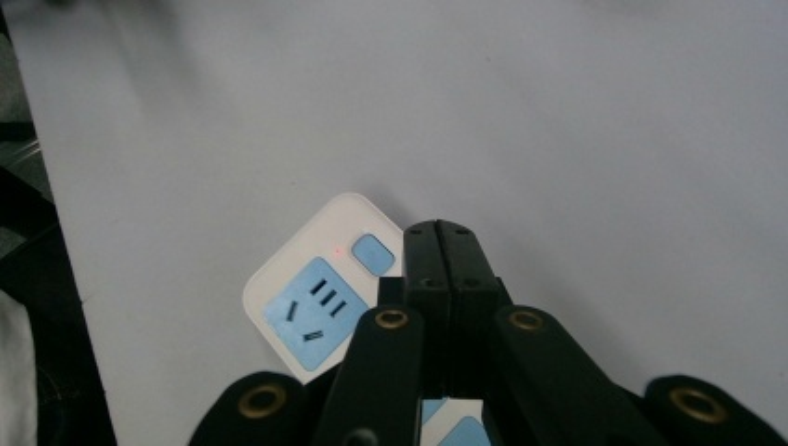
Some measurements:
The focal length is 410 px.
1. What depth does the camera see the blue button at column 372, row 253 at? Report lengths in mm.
approximately 167 millimetres
